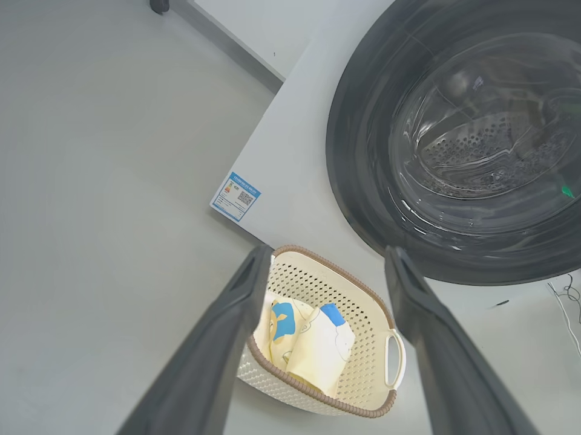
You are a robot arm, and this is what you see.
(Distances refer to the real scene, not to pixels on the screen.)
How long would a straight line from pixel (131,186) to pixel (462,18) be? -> That's roughly 59.1 cm.
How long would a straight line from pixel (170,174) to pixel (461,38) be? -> That's roughly 57.4 cm.
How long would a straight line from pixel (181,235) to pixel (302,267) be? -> That's roughly 23.5 cm.
